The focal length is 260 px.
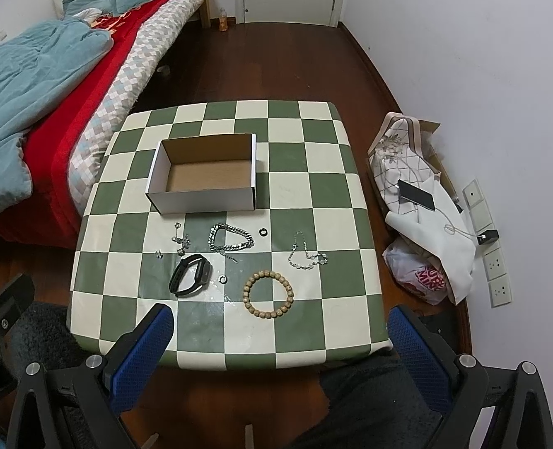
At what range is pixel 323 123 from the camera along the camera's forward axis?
0.558m

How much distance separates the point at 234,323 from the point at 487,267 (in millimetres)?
827

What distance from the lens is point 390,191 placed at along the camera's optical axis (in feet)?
2.654

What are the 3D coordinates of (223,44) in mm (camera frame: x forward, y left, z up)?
(1565, 407, 1369)

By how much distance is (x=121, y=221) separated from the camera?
1.401ft

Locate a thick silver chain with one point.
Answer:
(231, 238)

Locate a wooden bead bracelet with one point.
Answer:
[268,294]

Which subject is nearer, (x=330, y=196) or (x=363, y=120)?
(x=330, y=196)

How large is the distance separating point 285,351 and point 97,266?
1.193 ft

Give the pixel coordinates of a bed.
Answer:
(59, 76)

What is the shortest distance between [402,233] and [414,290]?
0.216 meters

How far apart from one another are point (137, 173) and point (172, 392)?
68.0 centimetres

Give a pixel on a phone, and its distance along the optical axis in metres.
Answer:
[417, 196], 0.774 metres

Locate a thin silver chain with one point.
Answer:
(306, 257)

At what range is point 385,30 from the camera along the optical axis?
3.682 ft

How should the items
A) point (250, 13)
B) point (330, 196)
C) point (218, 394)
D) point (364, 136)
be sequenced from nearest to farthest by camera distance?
point (330, 196) → point (218, 394) → point (364, 136) → point (250, 13)

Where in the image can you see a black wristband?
[191,275]

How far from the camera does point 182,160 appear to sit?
0.478m

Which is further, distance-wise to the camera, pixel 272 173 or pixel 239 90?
pixel 239 90

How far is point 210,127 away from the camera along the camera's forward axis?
53.7 cm

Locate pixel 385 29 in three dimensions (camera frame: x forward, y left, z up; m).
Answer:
(1.115, -0.658, 1.204)

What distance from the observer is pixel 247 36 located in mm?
1646

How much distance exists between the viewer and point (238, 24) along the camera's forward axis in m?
1.786
